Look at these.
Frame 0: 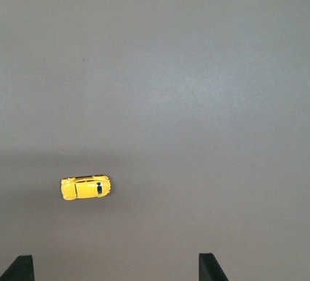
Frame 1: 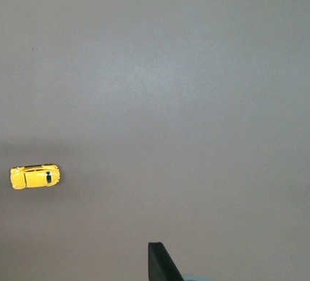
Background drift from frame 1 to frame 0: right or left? right
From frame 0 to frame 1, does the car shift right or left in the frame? left
